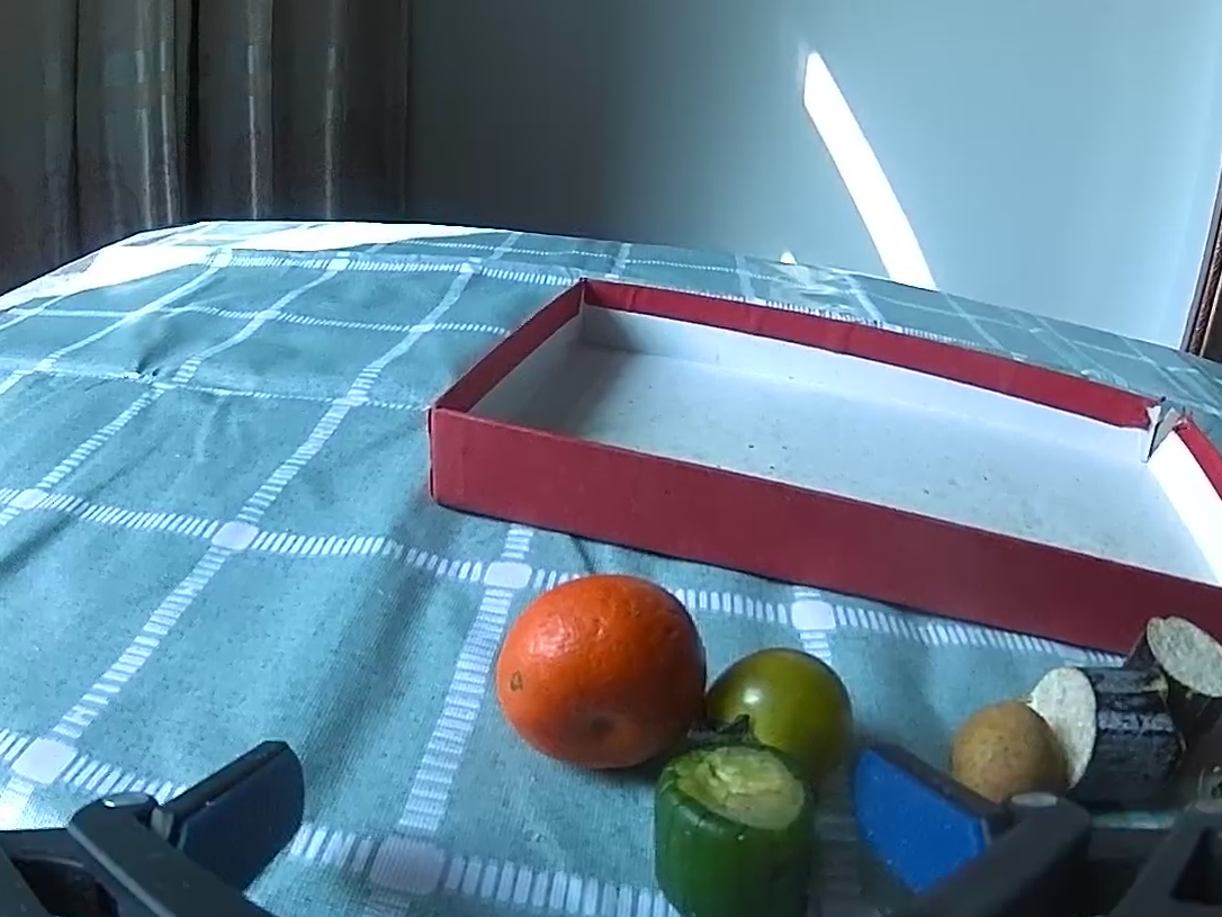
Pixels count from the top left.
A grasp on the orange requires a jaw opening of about 43 millimeters.
